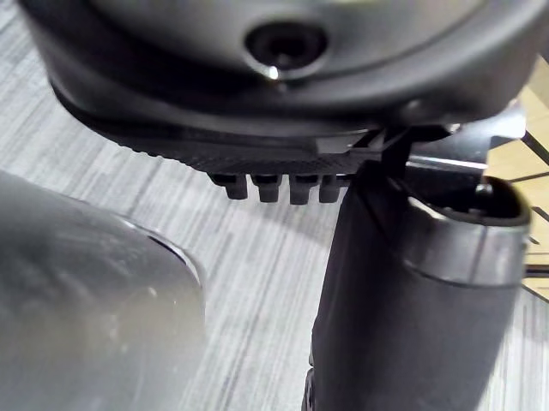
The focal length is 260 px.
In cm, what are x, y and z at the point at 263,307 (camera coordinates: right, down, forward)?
(-5.5, 21.7, 63.2)

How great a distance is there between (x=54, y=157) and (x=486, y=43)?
0.668 meters

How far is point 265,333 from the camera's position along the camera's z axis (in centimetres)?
62.9

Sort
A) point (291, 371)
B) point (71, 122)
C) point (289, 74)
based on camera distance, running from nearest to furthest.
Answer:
1. point (289, 74)
2. point (71, 122)
3. point (291, 371)

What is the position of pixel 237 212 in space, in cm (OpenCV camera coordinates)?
(-11.9, -1.8, 62.2)

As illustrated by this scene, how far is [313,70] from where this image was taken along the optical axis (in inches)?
1.77

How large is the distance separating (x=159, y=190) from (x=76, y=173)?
5.91 inches

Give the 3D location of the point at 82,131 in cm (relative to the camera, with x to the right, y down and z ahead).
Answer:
(-40.8, -17.8, 51.2)

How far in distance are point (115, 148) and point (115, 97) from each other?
59.1 centimetres

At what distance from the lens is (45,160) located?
0.488 meters

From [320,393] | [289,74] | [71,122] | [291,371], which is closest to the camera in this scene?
[289,74]

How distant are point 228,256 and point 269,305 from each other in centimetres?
16.2

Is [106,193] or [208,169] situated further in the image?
[106,193]

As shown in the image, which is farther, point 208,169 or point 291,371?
point 291,371

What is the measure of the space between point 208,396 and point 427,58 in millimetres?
696

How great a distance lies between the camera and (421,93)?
4.5cm

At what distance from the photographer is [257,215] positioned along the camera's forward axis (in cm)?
64.1

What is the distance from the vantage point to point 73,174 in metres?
0.503

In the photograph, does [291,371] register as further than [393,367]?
Yes

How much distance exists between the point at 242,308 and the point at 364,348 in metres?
0.598

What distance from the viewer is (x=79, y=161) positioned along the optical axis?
0.508 meters

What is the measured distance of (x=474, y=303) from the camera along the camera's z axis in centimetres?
4.6

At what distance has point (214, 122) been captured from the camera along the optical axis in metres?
0.053
